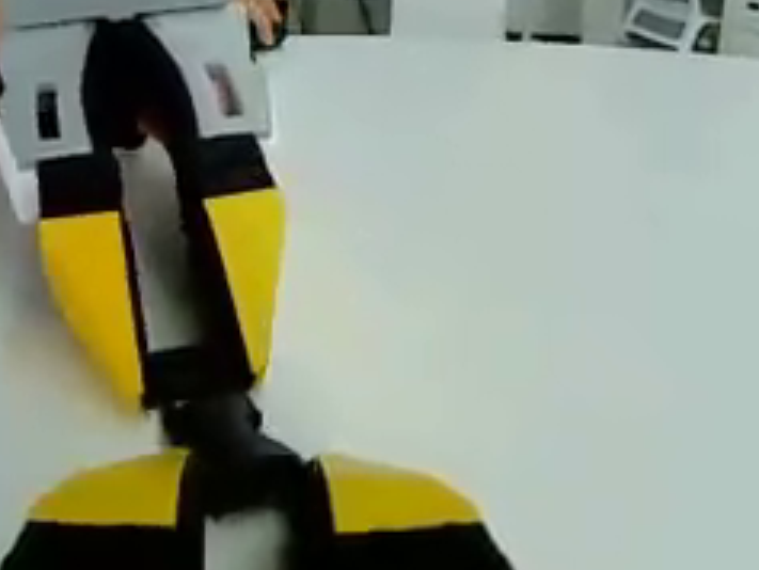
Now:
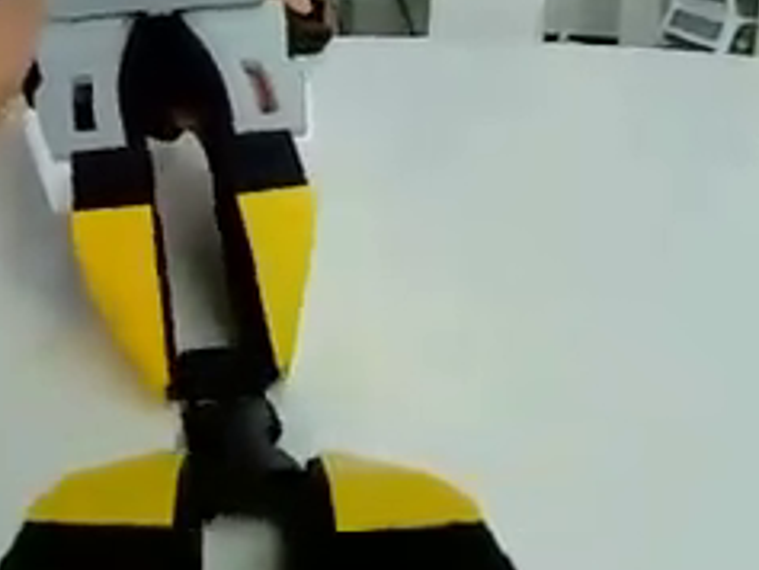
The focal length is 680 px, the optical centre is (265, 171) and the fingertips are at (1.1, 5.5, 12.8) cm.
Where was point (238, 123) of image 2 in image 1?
[203, 127]
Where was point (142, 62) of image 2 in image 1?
[105, 69]
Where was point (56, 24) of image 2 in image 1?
[16, 31]
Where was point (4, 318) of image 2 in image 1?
out of view
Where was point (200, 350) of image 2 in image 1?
[171, 349]
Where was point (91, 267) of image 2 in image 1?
[59, 274]
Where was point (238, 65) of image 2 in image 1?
[201, 69]
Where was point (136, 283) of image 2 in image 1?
[105, 288]
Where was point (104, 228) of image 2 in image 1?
[71, 236]
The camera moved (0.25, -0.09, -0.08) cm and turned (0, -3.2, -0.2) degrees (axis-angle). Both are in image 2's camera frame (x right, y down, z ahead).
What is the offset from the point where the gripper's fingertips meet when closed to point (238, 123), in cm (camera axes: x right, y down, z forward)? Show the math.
In image 1: (203, 127)
Lens distortion: small
Without the rotation = (203, 127) rotated by (0, 3.2, 0.2) degrees = (241, 127)
Parallax in y = 127 − 123 = 4 px, too small to triangulate
Depth by eye ≈ 19.2 cm
Right of the camera = (x − centre x) × depth / focal length = (238 − 265) × 19.2 / 680 = -0.8 cm
Down from the camera = (y − centre y) × depth / focal length = (123 − 171) × 19.2 / 680 = -1.4 cm
From the fingertips = (right, down, depth) − fingertips = (-0.8, -1.4, 19.2) − (1.1, 5.5, 12.8) = (-1.9, -6.9, 6.4) cm
Would closing now pinch that exact spot? no
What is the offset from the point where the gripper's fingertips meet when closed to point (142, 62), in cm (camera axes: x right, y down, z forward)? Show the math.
In image 1: (105, 69)
Lens distortion: too large to triangulate
Depth by eye ≈ 20.4 cm
Right of the camera = (x − centre x) × depth / focal length = (142 − 265) × 20.4 / 680 = -3.7 cm
Down from the camera = (y − centre y) × depth / focal length = (62 − 171) × 20.4 / 680 = -3.3 cm
From the fingertips = (right, down, depth) − fingertips = (-3.7, -3.3, 20.4) − (1.1, 5.5, 12.8) = (-4.8, -8.8, 7.6) cm
Would closing now pinch that exact spot? no
